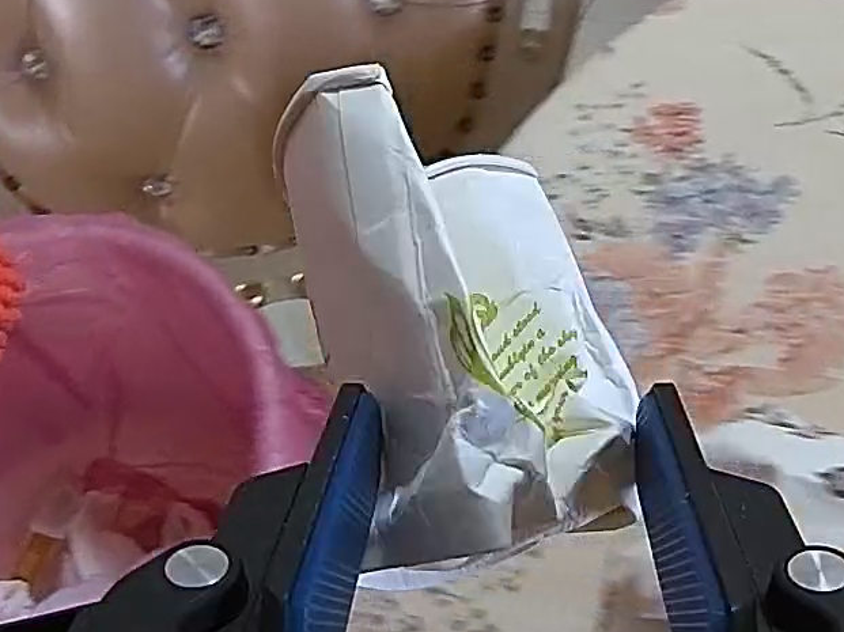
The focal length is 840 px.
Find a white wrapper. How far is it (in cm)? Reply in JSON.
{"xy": [443, 280], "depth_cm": 12.2}
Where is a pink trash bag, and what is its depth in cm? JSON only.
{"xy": [142, 385], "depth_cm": 37.2}
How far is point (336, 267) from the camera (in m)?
0.127
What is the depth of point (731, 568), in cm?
7.7
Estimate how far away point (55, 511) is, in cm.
37.7
